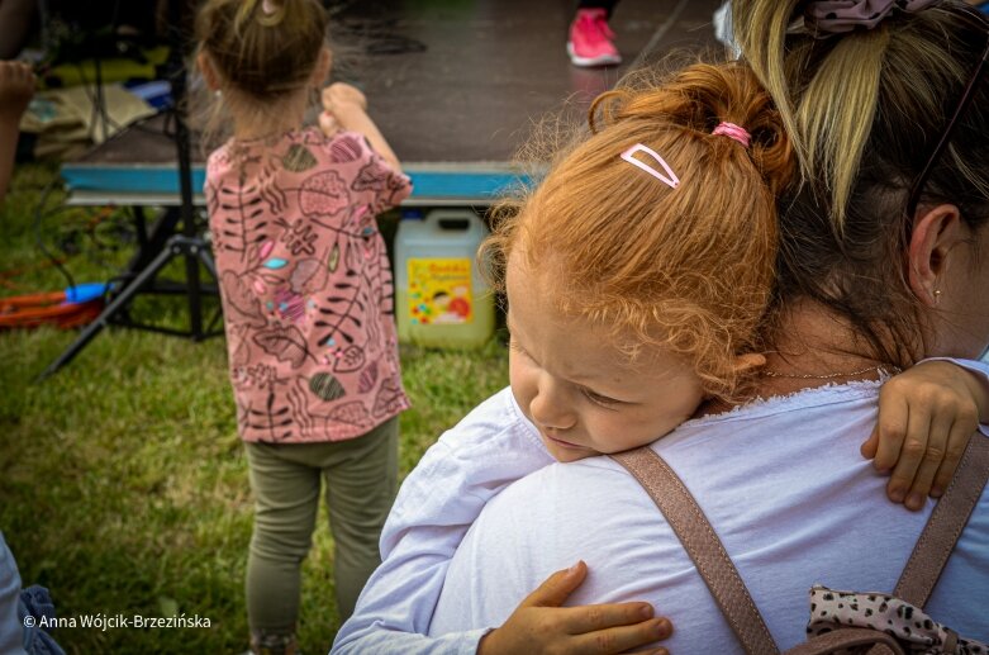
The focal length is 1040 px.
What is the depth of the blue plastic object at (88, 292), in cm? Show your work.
Edge pixels: (65, 296), (107, 289)
Actual size ≈ 18.7 cm
Size in pixels = √((107 - 65)² + (296 - 289)²) = 43 px
Distance from the camera = focal length · actual size / size in pixels = 1040 · 18.7 / 43 = 452.3 cm
